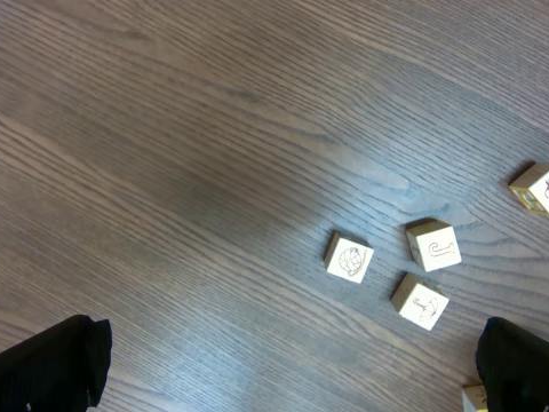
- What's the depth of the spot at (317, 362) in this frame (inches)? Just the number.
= 13.3
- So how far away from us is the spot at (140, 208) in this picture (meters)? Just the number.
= 0.331
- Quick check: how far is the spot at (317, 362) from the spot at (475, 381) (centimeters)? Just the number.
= 14.4
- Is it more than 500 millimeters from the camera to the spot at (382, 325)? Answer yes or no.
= no
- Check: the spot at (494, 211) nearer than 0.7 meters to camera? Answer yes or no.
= yes
